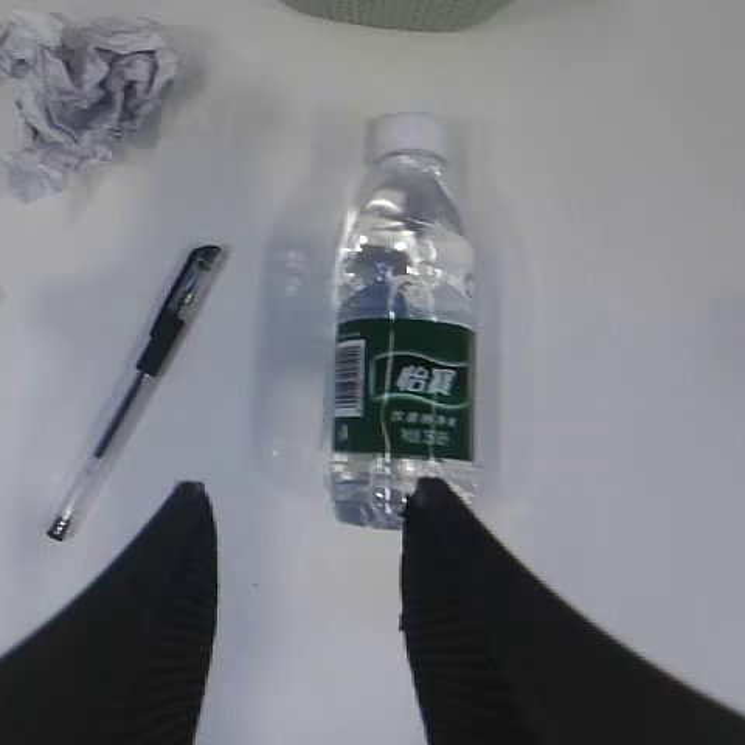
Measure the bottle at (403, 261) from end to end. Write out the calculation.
True span ≈ 17.6 cm
Endpoints: (401, 525), (405, 114)
Span in the image = √((405 − 401)² + (525 − 114)²) = 411 px
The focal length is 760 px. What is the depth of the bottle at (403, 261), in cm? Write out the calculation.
Depth = focal length × true span / span in the image = 760 × 17.6 / 411 = 32.5 cm
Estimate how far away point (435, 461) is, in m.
0.294
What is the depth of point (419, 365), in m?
0.299
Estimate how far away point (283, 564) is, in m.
0.343
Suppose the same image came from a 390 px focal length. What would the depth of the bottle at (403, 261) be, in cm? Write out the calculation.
Depth = focal length × true span / span in the image = 390 × 17.6 / 411 = 16.7 cm
